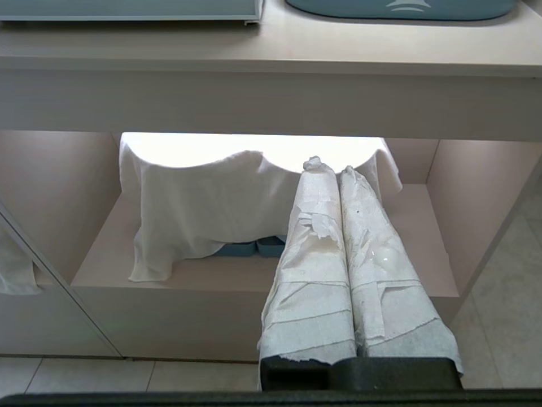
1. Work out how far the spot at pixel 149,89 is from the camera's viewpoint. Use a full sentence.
The camera depth at the spot at pixel 149,89 is 17.6 in.
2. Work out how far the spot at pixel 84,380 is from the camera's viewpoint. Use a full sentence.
The camera depth at the spot at pixel 84,380 is 42.1 in.
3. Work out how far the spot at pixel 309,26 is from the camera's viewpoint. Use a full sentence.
The camera depth at the spot at pixel 309,26 is 18.2 in.
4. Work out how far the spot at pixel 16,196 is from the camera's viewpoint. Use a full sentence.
The camera depth at the spot at pixel 16,196 is 26.3 in.
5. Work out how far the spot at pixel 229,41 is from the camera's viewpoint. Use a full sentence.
The camera depth at the spot at pixel 229,41 is 17.2 in.
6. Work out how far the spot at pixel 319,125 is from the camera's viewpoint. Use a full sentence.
The camera depth at the spot at pixel 319,125 is 18.1 in.
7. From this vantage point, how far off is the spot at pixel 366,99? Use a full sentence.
The spot at pixel 366,99 sits 16.7 in from the camera.
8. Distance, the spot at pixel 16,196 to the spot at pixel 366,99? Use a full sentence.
The distance of the spot at pixel 16,196 from the spot at pixel 366,99 is about 23.9 in.
